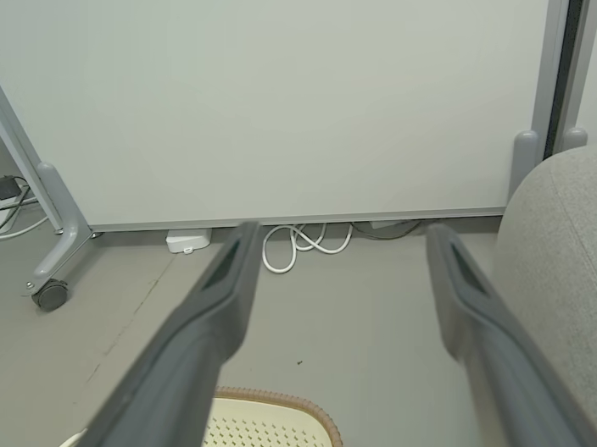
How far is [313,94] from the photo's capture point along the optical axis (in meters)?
0.71

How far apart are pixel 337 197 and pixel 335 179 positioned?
44mm

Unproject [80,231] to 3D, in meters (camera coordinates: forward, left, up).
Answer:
(0.981, 0.486, -0.018)

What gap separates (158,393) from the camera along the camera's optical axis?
0.07 meters

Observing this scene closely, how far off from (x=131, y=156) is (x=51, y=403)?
457 millimetres

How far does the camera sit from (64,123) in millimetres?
838

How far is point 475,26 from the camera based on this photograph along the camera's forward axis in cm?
59.4

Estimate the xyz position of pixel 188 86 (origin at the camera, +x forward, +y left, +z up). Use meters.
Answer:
(0.745, 0.192, 0.240)

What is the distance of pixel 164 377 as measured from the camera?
7.2 cm

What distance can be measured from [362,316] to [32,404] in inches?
22.07

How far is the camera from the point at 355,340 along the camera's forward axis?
690mm

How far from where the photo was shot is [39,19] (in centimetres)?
72.1

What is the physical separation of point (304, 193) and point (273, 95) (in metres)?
0.21

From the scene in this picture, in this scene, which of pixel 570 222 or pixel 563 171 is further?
pixel 563 171

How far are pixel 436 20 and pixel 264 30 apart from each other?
10.63 inches

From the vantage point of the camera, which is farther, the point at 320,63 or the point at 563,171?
the point at 320,63

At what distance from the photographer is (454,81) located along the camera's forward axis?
0.65 m

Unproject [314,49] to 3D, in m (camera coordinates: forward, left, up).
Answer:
(0.664, -0.025, 0.282)

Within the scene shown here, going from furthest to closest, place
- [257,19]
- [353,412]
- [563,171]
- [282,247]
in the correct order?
[282,247] > [257,19] > [353,412] > [563,171]

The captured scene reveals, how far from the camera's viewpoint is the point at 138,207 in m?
0.94

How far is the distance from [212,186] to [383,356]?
18.68 inches

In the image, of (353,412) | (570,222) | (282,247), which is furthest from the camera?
(282,247)

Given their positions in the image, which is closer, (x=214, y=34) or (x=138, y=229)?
(x=214, y=34)
